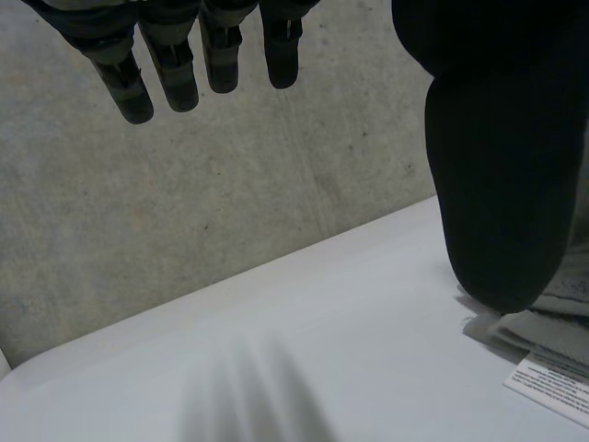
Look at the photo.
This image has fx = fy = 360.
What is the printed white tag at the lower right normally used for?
A tag like that normally gives printed information about the item it's attached to.

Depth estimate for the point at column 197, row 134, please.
61.6 cm.

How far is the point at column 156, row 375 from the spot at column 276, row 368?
14.3 cm.

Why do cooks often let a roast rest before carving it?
Resting lets the juices settle and thicken, so less of them runs out when the meat is cut.

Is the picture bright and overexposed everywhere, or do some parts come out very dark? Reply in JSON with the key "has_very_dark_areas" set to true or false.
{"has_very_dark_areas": true}

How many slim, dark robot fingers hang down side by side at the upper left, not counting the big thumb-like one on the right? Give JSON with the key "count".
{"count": 4}

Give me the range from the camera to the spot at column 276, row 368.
30.9 cm.

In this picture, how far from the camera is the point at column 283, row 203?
66.9 cm.

